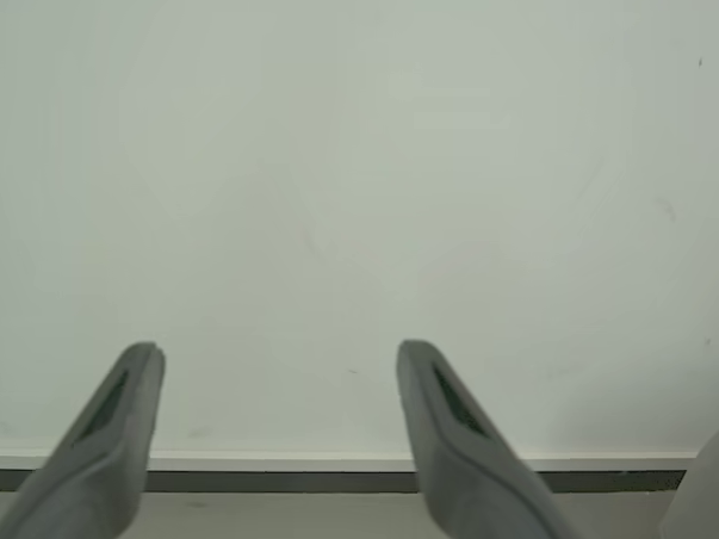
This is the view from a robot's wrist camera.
The estimated depth of point 54,293 from the camera is 25.1 in.
Measured point to point, point 103,55 and point 324,204 are 11.0 in apart.
Looking through the camera, point 696,206 is about 30.4 in away.
Between point 85,209 and point 713,245, the greater distance from the camera belongs to point 713,245.
